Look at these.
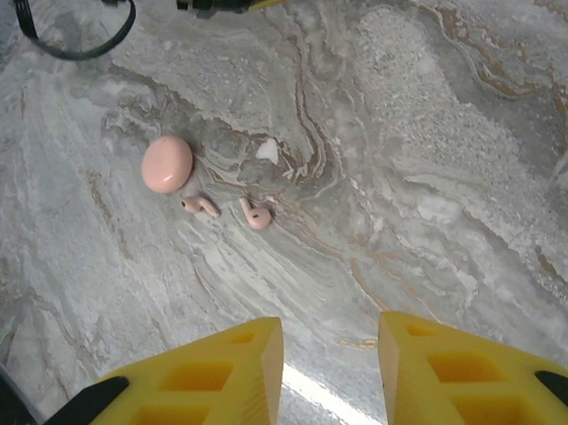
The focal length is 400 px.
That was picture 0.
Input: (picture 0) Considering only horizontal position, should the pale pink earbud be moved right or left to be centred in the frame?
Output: right
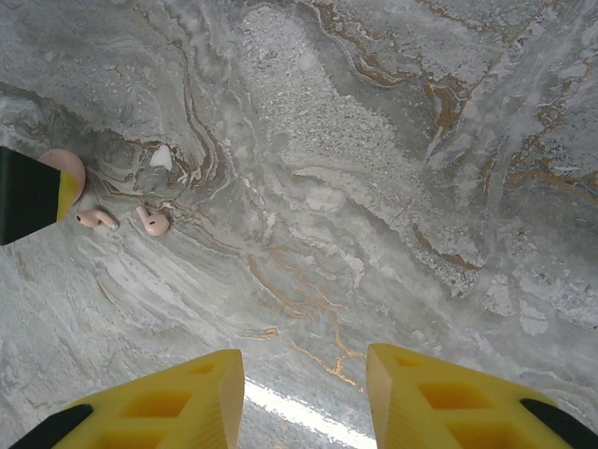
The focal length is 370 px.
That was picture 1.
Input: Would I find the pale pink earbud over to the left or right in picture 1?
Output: left
